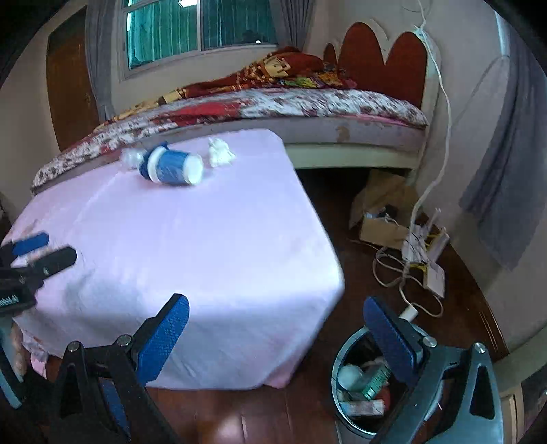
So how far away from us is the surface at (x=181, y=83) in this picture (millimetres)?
1466 mm
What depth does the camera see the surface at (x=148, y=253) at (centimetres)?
22.4 cm
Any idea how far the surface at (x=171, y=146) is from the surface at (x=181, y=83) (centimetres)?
162.6 cm
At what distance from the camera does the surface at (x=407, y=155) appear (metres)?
0.768 m
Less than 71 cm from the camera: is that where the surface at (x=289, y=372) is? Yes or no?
yes
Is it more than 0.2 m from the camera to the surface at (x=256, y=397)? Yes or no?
yes
